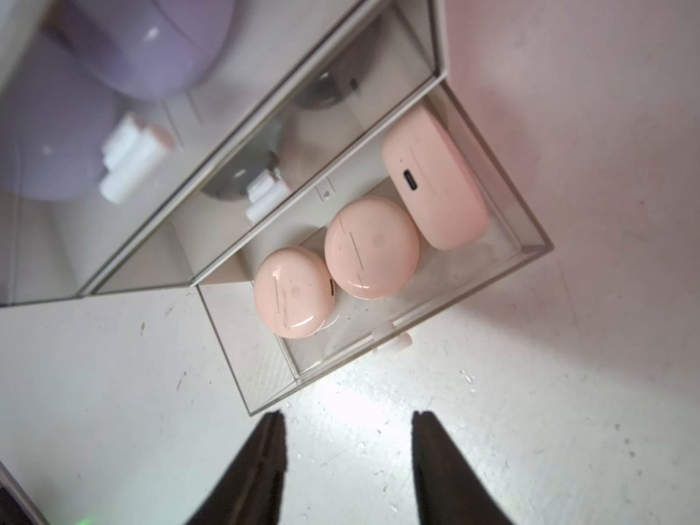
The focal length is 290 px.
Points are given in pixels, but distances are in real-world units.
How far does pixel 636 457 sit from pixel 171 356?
287mm

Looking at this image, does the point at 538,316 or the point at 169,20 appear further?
the point at 538,316

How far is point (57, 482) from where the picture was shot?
0.297 meters

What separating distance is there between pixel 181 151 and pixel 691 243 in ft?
0.629

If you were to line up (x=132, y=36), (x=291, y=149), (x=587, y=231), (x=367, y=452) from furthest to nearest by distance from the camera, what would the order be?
1. (x=367, y=452)
2. (x=587, y=231)
3. (x=291, y=149)
4. (x=132, y=36)

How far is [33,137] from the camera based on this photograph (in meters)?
0.066

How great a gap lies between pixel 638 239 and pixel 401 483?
16.2 centimetres

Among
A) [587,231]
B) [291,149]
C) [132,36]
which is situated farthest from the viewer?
[587,231]

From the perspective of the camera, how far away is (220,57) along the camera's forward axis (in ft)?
0.244

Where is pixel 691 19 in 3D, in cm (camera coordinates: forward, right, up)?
(11.7, 14.0, 9.3)

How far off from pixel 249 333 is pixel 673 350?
222 millimetres

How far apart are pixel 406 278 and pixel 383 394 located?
6.9 cm

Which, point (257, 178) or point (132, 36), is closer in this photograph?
point (132, 36)

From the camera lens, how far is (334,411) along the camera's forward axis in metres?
0.181

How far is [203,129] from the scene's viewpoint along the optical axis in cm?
8.2

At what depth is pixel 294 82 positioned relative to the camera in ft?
0.253

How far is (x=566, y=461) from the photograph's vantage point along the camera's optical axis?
134mm

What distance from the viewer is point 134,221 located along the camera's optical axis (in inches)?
3.60

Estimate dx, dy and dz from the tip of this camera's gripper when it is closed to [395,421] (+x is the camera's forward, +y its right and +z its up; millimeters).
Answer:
(71, 23, -33)

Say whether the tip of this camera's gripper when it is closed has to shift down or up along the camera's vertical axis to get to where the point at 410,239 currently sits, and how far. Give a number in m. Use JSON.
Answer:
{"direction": "up", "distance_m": 0.061}

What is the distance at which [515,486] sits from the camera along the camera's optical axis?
0.467 feet

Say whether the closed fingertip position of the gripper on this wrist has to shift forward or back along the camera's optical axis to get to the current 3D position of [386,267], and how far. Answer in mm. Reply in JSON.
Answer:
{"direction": "forward", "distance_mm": 49}

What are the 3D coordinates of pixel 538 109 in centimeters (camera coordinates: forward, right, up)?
(13.8, 9.0, 6.8)

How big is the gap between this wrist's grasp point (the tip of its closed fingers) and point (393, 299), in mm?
80

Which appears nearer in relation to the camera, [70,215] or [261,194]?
[70,215]

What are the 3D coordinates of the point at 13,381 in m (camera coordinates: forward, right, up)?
(0.327, -0.366, -0.121)

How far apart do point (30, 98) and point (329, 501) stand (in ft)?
0.703
